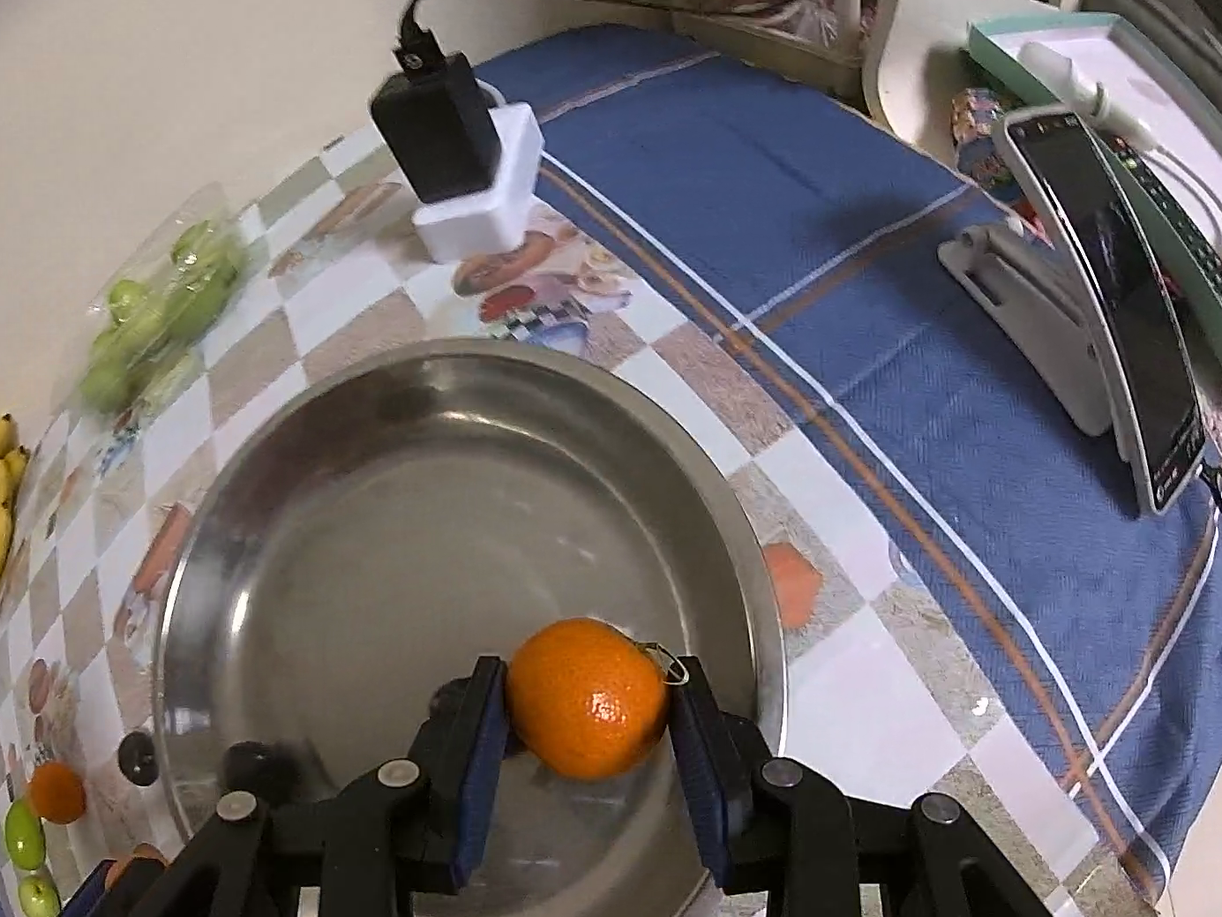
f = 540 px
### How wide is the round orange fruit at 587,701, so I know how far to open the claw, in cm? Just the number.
3.5

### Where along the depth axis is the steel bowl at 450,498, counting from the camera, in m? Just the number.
0.195

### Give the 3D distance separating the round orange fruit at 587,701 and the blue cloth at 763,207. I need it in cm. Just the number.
23.4

